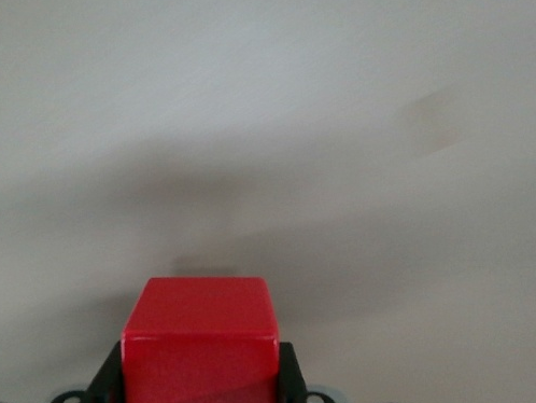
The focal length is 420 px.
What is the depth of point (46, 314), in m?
0.227
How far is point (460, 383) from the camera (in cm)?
25.1
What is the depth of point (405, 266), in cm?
23.7
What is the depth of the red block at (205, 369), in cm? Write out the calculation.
Real size ≈ 4.9 cm
Endpoints: (123, 369), (277, 369)
Apparent size = 277 − 123 = 154 px
Distance = focal length × real size ÷ apparent size = 420 × 4.9 ÷ 154 = 13.4 cm
